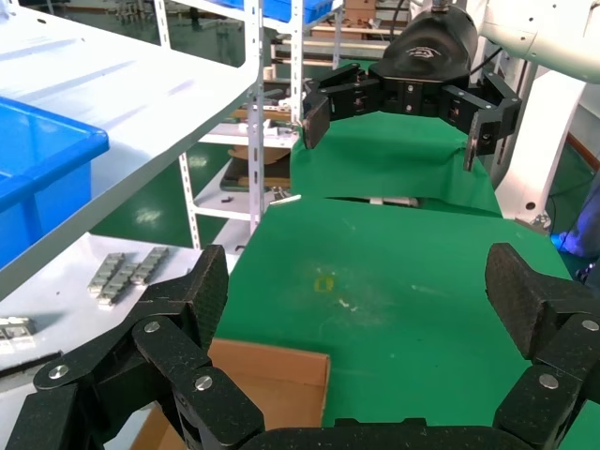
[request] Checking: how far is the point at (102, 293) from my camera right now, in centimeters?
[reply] 82.6cm
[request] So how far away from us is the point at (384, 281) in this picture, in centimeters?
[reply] 70.3cm
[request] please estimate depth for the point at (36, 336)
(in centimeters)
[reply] 74.9cm
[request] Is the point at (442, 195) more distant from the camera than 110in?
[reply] no
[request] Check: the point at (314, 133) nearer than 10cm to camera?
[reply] no
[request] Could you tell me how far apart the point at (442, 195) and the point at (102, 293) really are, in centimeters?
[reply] 102.4cm
